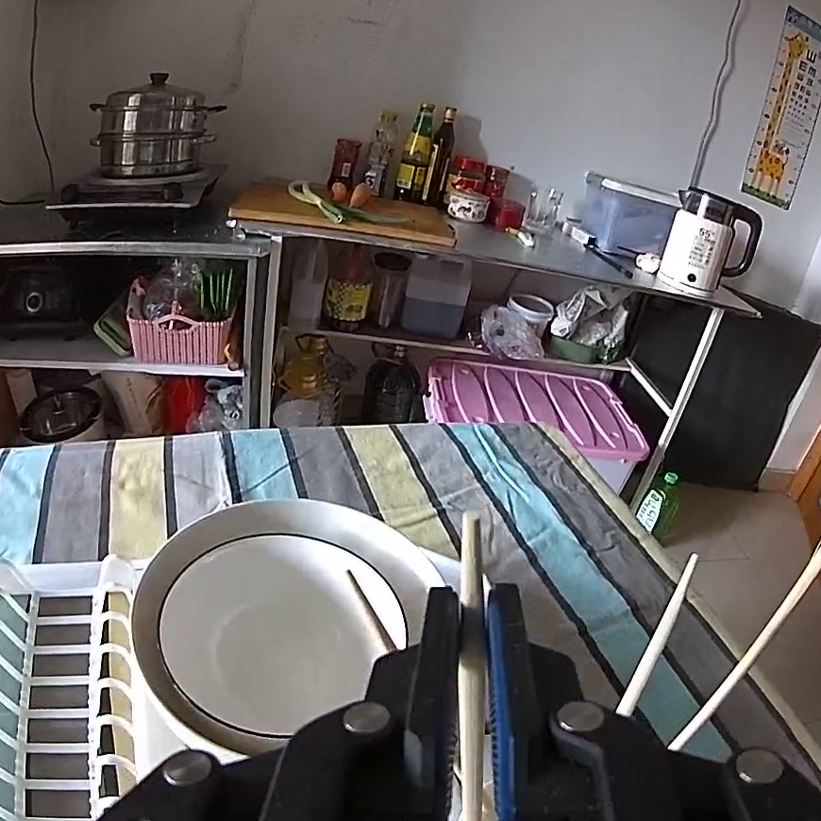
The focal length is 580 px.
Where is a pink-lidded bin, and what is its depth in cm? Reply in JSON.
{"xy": [485, 393], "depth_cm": 145.5}
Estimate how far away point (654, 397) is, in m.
1.506
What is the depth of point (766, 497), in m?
1.990
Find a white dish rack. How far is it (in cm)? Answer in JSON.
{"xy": [50, 729], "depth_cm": 22.3}
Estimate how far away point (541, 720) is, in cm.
8.1
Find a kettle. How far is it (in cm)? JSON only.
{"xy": [695, 257], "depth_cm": 118.4}
